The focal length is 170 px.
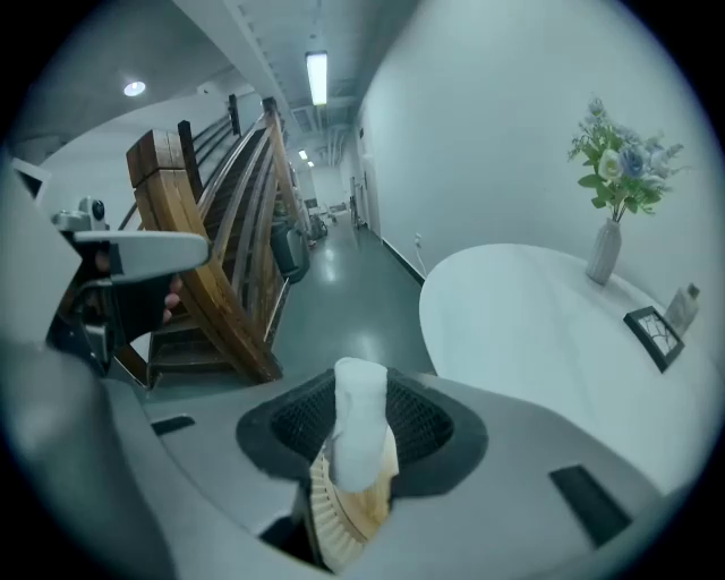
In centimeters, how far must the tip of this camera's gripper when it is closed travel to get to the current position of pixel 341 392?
1.8

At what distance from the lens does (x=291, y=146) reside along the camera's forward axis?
9.909 feet

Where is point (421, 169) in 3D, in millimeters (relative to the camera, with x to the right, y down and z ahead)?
(417, -822, 1029)

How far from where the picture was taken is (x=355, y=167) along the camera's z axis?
3.167m

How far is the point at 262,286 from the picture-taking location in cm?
120.2

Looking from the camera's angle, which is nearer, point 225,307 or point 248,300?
point 225,307

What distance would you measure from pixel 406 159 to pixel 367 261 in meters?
1.220

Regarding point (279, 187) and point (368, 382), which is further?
point (279, 187)

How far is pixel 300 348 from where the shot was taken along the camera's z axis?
1.121 m

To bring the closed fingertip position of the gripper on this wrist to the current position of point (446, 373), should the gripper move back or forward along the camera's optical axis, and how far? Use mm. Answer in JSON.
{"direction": "forward", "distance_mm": 36}

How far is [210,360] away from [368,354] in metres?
1.033

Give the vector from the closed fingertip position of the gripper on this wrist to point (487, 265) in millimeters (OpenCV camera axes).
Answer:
(247, -93, 178)

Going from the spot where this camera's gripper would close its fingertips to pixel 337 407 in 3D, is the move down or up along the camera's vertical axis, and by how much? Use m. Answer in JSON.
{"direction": "down", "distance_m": 0.023}

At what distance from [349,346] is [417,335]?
0.458m

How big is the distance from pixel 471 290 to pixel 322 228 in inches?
139.76

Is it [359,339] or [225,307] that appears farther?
[359,339]

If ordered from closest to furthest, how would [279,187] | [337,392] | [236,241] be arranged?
[337,392]
[236,241]
[279,187]

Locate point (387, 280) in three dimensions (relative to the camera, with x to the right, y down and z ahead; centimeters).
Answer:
(25.5, -6.2, 169.4)

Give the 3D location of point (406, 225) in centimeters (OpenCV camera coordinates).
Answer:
(42.3, -58.7, 158.0)

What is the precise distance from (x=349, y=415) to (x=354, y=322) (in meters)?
1.205

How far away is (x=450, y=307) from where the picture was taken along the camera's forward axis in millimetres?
214

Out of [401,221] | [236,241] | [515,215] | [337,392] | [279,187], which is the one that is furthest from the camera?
[279,187]

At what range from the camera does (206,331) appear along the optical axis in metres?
0.562

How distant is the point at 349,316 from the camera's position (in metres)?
1.337

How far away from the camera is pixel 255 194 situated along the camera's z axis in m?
1.083

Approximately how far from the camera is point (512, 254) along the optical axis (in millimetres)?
308

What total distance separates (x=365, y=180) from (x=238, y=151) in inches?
92.48
